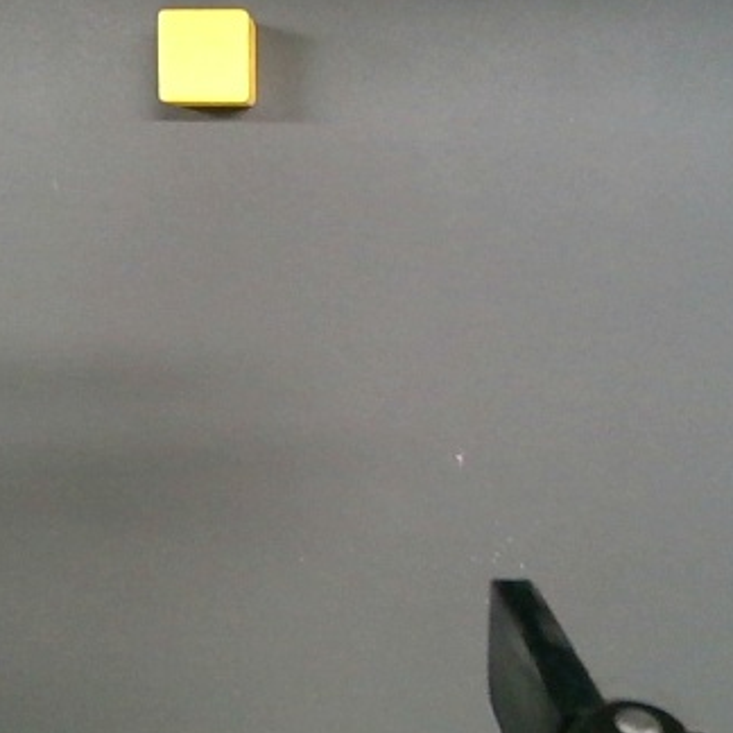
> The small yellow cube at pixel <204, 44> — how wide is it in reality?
5.2 cm.
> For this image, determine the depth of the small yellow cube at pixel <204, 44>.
47.8 cm.
